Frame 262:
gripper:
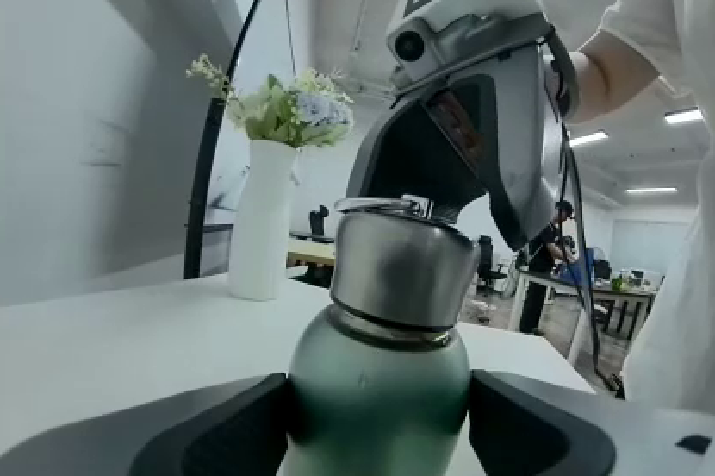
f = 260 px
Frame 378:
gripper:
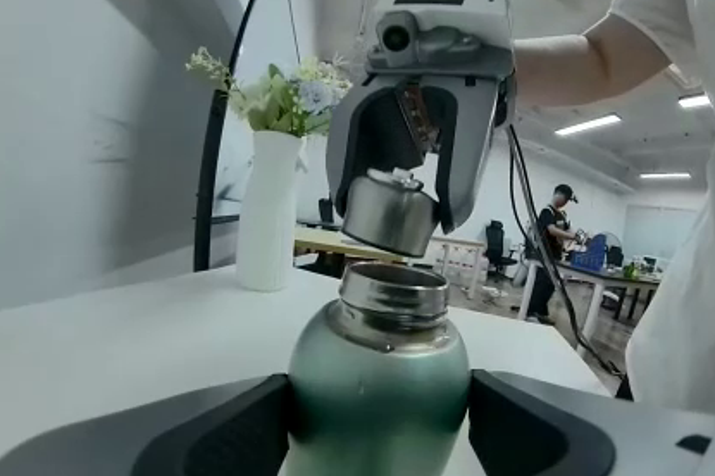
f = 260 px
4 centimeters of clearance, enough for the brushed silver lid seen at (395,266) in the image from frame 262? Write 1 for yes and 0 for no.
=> 0
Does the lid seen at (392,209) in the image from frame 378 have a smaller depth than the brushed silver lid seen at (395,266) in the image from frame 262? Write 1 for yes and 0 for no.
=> 0
